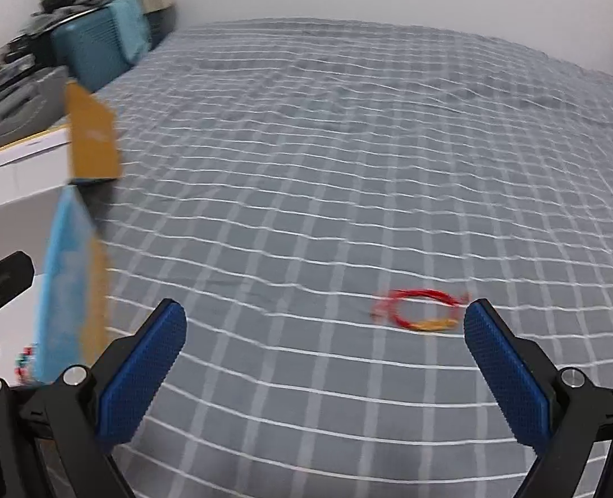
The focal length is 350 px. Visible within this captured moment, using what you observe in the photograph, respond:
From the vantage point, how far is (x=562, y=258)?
35.6 centimetres

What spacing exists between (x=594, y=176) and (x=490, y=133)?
0.237 m

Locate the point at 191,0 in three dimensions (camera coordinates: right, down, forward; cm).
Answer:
(-45.0, -90.2, 98.8)

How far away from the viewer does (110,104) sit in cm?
74.2

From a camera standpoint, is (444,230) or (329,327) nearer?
(329,327)

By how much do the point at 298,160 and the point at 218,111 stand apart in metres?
0.273

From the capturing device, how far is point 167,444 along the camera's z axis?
248mm

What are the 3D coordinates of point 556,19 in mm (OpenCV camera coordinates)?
(803, -717, 708)

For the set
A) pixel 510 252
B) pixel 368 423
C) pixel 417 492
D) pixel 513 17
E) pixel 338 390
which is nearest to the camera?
pixel 417 492

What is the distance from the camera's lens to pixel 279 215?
43.6 cm

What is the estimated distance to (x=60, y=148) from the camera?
47.7 centimetres

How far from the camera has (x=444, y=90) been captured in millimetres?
711

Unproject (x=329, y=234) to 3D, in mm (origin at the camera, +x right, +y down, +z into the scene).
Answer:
(28, -17, 410)

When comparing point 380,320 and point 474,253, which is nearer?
point 380,320

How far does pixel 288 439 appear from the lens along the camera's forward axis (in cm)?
25.9

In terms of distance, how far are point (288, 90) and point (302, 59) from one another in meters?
0.166

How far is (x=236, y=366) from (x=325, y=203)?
9.56 inches

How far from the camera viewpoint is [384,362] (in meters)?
0.298

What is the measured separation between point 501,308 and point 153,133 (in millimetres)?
667

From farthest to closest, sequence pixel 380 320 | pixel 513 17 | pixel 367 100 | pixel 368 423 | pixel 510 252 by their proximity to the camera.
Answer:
pixel 513 17 → pixel 367 100 → pixel 510 252 → pixel 380 320 → pixel 368 423

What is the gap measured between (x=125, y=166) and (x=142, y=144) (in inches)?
3.16

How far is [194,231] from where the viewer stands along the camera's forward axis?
0.419m

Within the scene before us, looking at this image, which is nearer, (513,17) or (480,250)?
(480,250)
